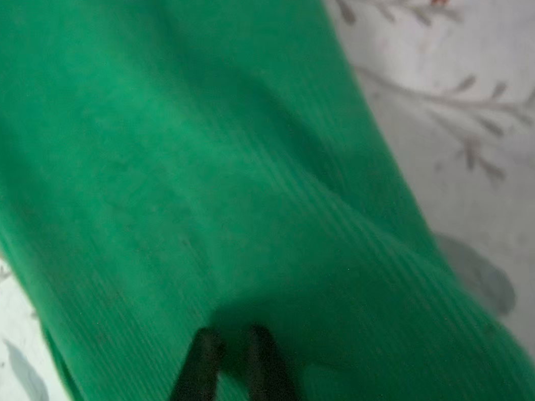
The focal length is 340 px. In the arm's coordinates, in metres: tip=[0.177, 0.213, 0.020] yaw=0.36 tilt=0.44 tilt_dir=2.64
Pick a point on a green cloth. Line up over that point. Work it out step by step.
Green cloth: pixel (93, 5)
Spot straight below the gripper: (234, 339)
Error right in the image ≈ -0.031 m
Error up in the image ≈ 0.084 m
Image right, in the arm's axes = (cos(yaw), sin(yaw)) = (cos(0.36), sin(0.36)) = (0.936, 0.352)
Image up, in the arm's axes = (-sin(yaw), cos(yaw)) = (-0.352, 0.936)
Move = error right × image right + error up × image up = -0.031 × (0.936, 0.352) + 0.084 × (-0.352, 0.936) = (-0.059, 0.068) m
Goal = tip + move = (0.177, 0.213) + (-0.059, 0.068) = (0.118, 0.281) m
Length of the move = √((-0.059)² + 0.068²) = 0.090 m
Already lined up (within 0.02 m)? 0.090 ≥ 0.02, so no
